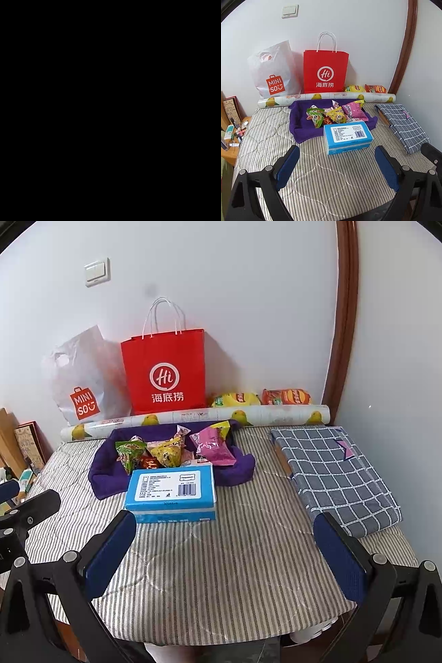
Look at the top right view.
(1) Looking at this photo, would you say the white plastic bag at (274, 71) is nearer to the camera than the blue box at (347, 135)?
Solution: no
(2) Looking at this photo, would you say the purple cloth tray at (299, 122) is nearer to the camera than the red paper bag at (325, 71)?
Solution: yes
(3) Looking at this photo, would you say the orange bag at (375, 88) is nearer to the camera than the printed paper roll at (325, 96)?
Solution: no
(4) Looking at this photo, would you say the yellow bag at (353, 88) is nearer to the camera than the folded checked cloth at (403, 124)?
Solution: no
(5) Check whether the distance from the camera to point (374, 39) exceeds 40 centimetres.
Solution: yes
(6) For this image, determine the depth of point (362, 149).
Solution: Estimated at 35.0 centimetres.
